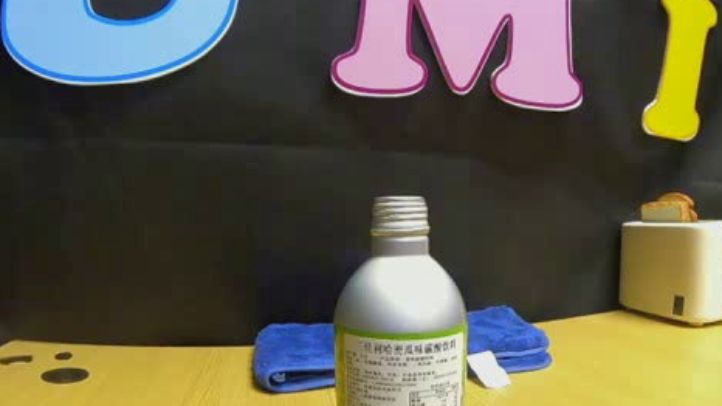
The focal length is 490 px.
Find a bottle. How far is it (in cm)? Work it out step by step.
Pixel: (402, 310)
Edges: (336, 368), (465, 368)
Apparent size = 465 - 336 = 129 px
True size ~ 5.3 cm
Distance = focal length * true size / apparent size = 490 * 5.3 / 129 = 20.1 cm
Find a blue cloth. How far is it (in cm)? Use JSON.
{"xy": [290, 346], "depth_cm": 48.1}
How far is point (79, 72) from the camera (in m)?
0.41
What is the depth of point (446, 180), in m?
0.56
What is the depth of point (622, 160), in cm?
62.3
